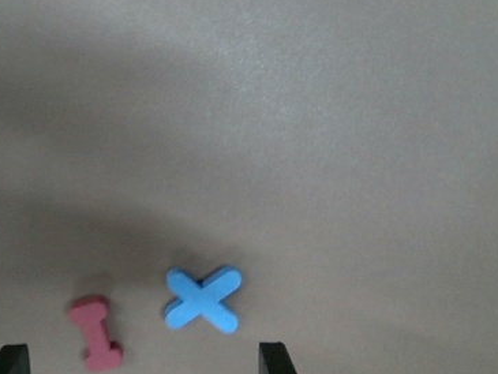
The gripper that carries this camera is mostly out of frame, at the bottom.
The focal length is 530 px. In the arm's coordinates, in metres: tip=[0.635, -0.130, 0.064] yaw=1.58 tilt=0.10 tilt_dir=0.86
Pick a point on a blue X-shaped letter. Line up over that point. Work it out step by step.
Blue X-shaped letter: at (201, 298)
Where the gripper would land: (141, 280)
Offset right in the picture ≈ 0.025 m
Offset up in the picture ≈ -0.006 m
Picture right, in the arm's axes = (cos(yaw), sin(yaw)) = (cos(1.58), sin(1.58)) = (-0.009, 1.000)
Picture up, in the arm's axes = (-sin(yaw), cos(yaw)) = (-1.000, -0.009)
Move = offset right × picture right + offset up × picture up = 0.025 × (-0.009, 1.000) + (-0.006) × (-1.000, -0.009) = (0.006, 0.025) m
Target = tip + move = (0.635, -0.130) + (0.006, 0.025) = (0.641, -0.105) m
Distance to move = √(0.006² + 0.025²) = 0.026 m
Lined up before the move (within 0.02 m)? 0.026 ≥ 0.02, so no
